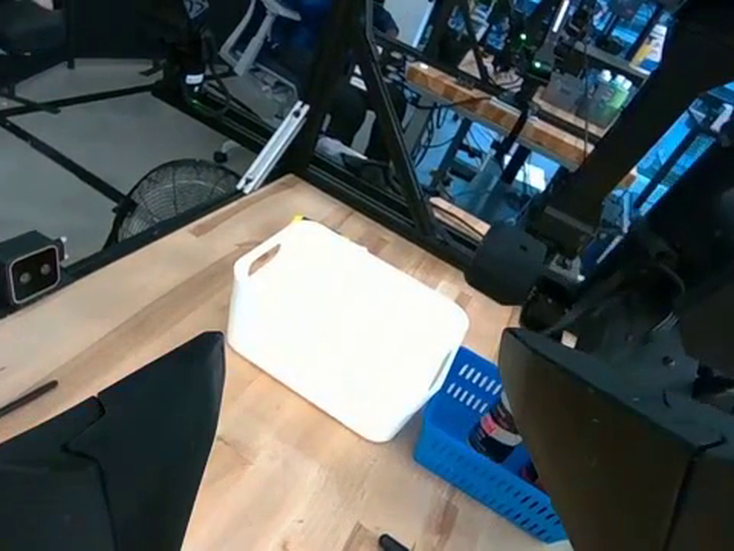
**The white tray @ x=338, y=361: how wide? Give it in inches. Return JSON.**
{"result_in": 7.8}

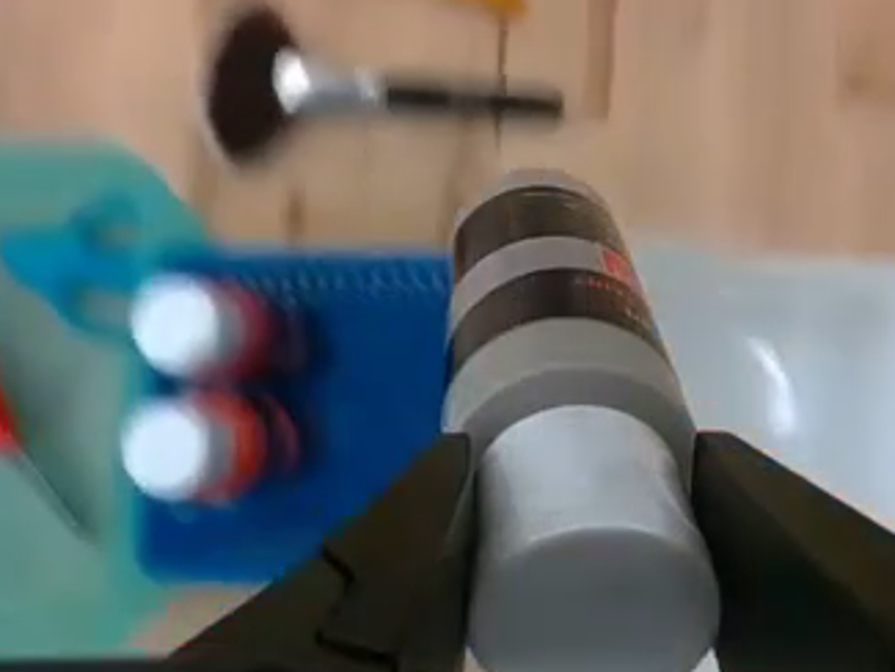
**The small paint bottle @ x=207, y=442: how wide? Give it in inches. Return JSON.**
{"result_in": 1.4}

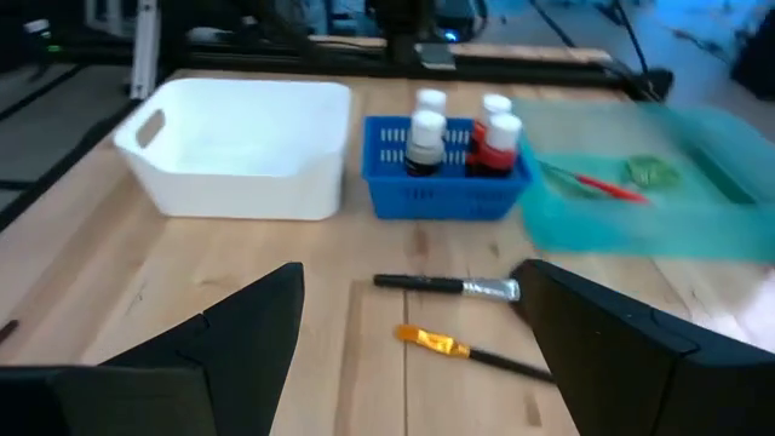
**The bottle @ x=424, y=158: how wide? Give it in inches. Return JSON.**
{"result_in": 1.3}

